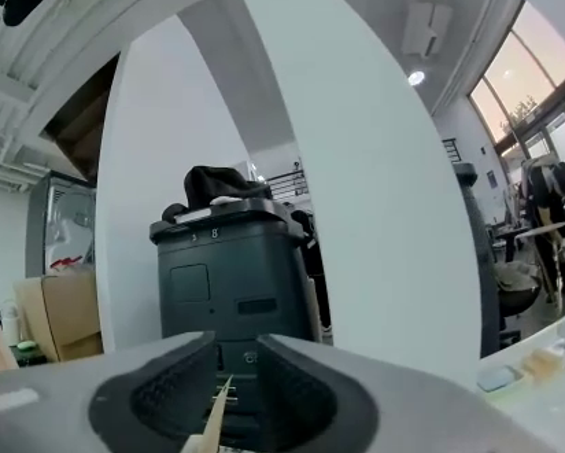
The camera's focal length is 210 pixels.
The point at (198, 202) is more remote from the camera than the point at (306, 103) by 0.426 meters.
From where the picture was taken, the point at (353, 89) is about 0.299 meters away.
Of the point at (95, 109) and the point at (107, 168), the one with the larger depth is the point at (95, 109).
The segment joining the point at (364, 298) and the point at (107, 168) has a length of 1.040 meters.
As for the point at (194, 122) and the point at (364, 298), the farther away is the point at (194, 122).
